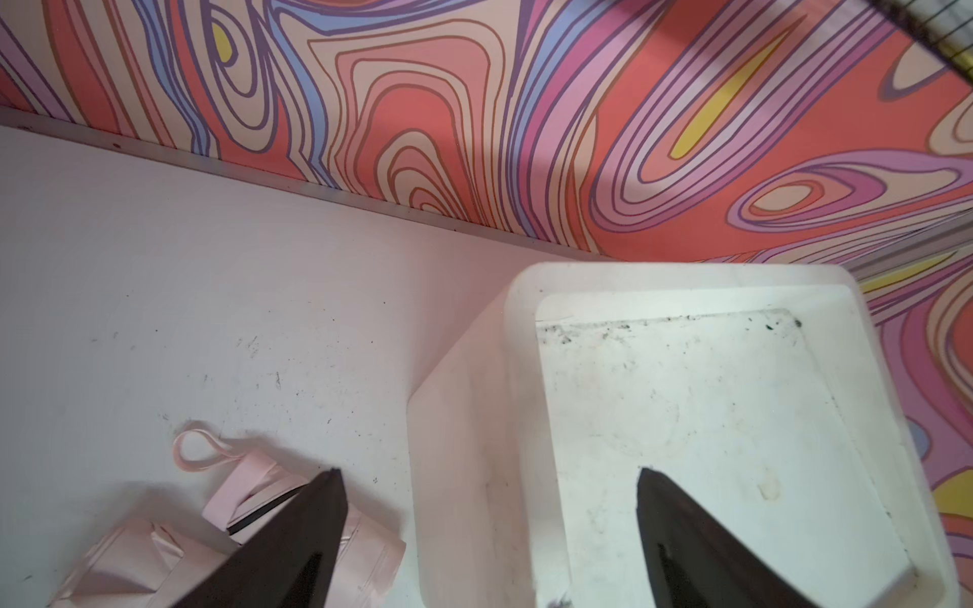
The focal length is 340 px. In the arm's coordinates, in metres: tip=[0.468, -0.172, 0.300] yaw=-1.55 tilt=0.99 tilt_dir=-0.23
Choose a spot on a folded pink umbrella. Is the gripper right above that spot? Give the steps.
Folded pink umbrella: pixel (131, 553)
Where the gripper would land: (386, 485)
Offset right in the picture ≈ -0.170 m
Offset up in the picture ≈ -0.038 m
Picture right, in the arm's axes = (cos(yaw), sin(yaw)) = (cos(-1.55), sin(-1.55)) = (0.021, -1.000)
Picture up, in the arm's axes = (-sin(yaw), cos(yaw)) = (1.000, 0.021)
Move = offset right × picture right + offset up × picture up = -0.170 × (0.021, -1.000) + (-0.038) × (1.000, 0.021) = (-0.042, 0.169) m
Goal = tip + move = (0.468, -0.172) + (-0.042, 0.169) = (0.426, -0.003) m
Length of the move = √((-0.042)² + 0.169²) = 0.174 m
Lined up (within 0.02 m)? 0.174 ≥ 0.02, so no
